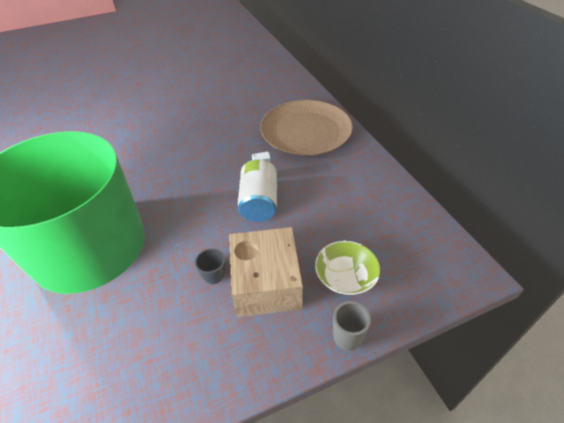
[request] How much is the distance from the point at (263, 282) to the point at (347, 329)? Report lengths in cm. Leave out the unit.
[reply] 15.3
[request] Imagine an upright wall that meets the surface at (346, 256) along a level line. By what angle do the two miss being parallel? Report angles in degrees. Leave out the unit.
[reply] 40
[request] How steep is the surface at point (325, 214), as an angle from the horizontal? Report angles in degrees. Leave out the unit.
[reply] 0
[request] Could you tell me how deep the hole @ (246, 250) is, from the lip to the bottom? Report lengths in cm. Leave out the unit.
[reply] 1.5
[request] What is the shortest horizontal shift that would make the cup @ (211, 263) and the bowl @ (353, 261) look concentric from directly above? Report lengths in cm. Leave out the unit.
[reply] 22.9
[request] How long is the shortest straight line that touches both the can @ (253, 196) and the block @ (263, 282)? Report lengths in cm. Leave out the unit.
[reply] 7.3
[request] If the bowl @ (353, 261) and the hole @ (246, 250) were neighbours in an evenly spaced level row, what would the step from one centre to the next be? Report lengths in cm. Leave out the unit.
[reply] 16.6
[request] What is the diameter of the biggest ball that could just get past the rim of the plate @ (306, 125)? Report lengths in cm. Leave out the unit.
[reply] 21.7
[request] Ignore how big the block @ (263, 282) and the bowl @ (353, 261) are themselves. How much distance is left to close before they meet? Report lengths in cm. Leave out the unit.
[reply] 2.9
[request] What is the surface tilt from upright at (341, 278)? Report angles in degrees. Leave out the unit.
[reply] 90
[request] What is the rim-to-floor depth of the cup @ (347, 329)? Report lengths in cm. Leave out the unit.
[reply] 5.9
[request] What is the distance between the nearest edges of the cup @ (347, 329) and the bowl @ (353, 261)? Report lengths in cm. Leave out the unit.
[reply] 2.5
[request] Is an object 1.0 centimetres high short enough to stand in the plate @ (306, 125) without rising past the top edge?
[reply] yes
